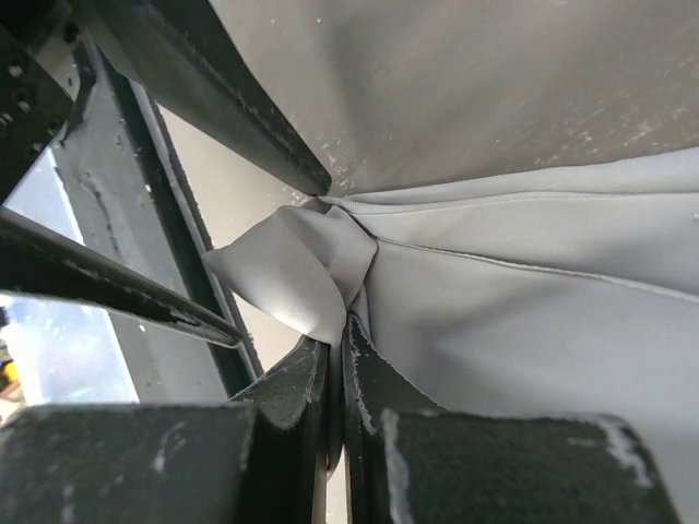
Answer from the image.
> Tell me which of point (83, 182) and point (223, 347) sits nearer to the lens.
point (223, 347)
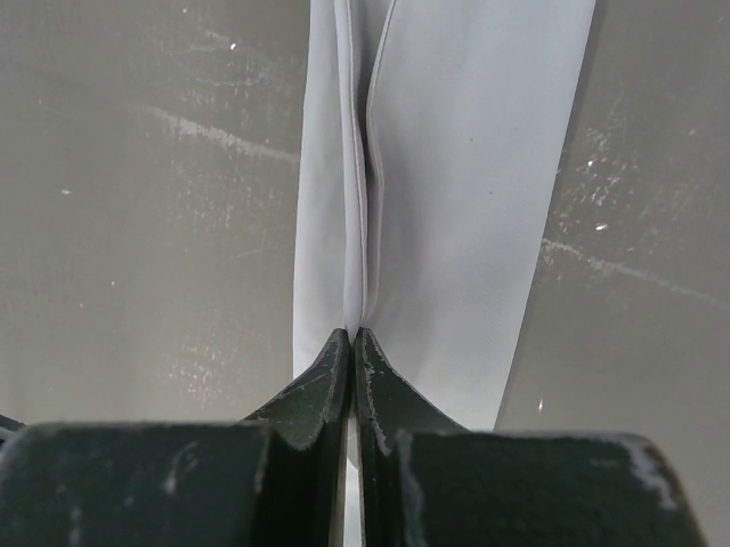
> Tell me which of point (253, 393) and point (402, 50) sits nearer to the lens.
point (402, 50)
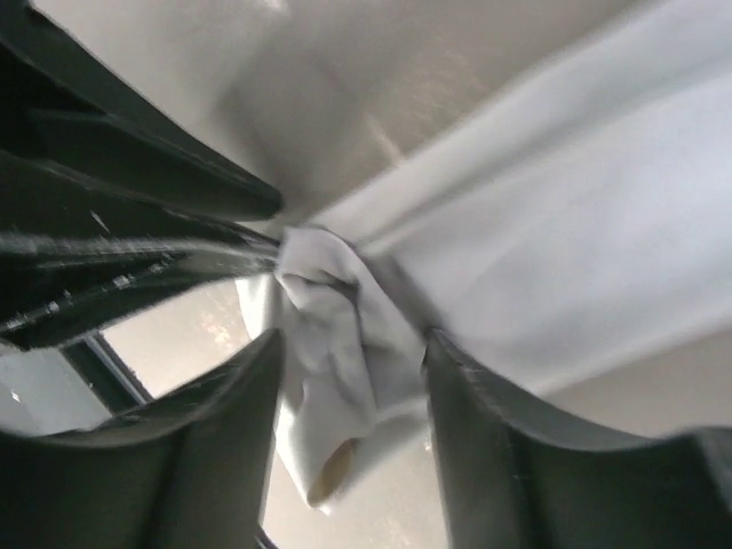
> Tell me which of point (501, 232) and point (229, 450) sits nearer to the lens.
point (229, 450)
